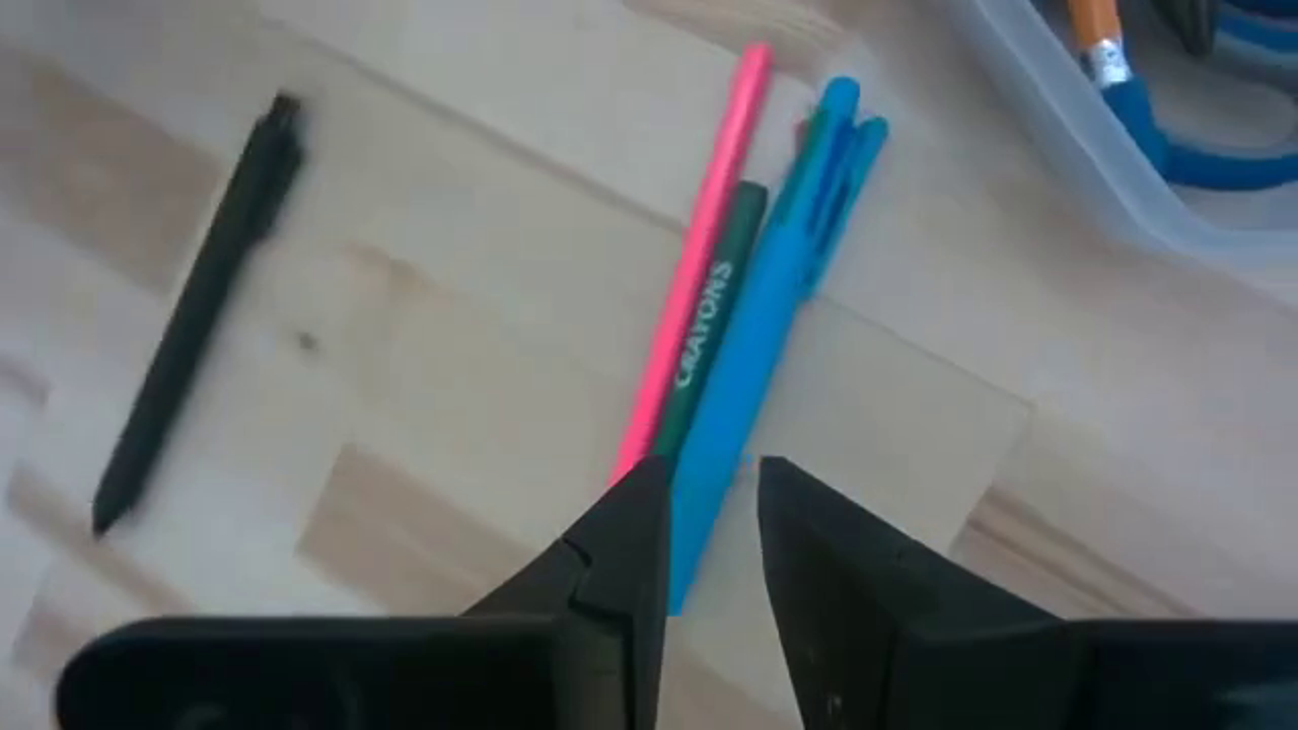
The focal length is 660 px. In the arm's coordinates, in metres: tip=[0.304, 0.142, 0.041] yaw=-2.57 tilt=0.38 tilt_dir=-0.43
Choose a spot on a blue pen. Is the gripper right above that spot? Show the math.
Blue pen: at (787, 284)
Where the gripper would land: (738, 439)
Offset right in the image ≈ 0.011 m
Offset up in the image ≈ 0.036 m
Image right, in the arm's axes = (cos(yaw), sin(yaw)) = (cos(-2.57), sin(-2.57)) = (-0.841, -0.541)
Image up, in the arm's axes = (-sin(yaw), cos(yaw)) = (0.541, -0.841)
Move = offset right · image right + offset up · image up = 0.011 · (-0.841, -0.541) + 0.036 · (0.541, -0.841) = (0.010, -0.036) m
Goal = tip + move = (0.304, 0.142) + (0.010, -0.036) = (0.314, 0.106) m
Distance to move = √(0.010² + (-0.036)²) = 0.037 m
Lined up (within 0.02 m)? 0.037 ≥ 0.02, so no
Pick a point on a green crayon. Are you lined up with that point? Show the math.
Green crayon: at (714, 323)
Where the gripper would land: (738, 439)
Offset right in the image ≈ -0.007 m
Offset up in the image ≈ 0.027 m
Image right, in the arm's axes = (cos(yaw), sin(yaw)) = (cos(-2.57), sin(-2.57)) = (-0.841, -0.541)
Image up, in the arm's axes = (-sin(yaw), cos(yaw)) = (0.541, -0.841)
Move = offset right · image right + offset up · image up = -0.007 · (-0.841, -0.541) + 0.027 · (0.541, -0.841) = (0.020, -0.019) m
Goal = tip + move = (0.304, 0.142) + (0.020, -0.019) = (0.324, 0.123) m
Distance to move = √(0.020² + (-0.019)²) = 0.028 m
Lined up (within 0.02 m)? 0.028 ≥ 0.02, so no
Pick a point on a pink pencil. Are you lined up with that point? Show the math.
Pink pencil: at (725, 173)
Where the gripper would land: (738, 439)
Offset right in the image ≈ -0.004 m
Offset up in the image ≈ 0.063 m
Image right, in the arm's axes = (cos(yaw), sin(yaw)) = (cos(-2.57), sin(-2.57)) = (-0.841, -0.541)
Image up, in the arm's axes = (-sin(yaw), cos(yaw)) = (0.541, -0.841)
Move = offset right · image right + offset up · image up = -0.004 · (-0.841, -0.541) + 0.063 · (0.541, -0.841) = (0.037, -0.051) m
Goal = tip + move = (0.304, 0.142) + (0.037, -0.051) = (0.341, 0.091) m
Distance to move = √(0.037² + (-0.051)²) = 0.063 m
Lined up (within 0.02 m)? 0.063 ≥ 0.02, so no
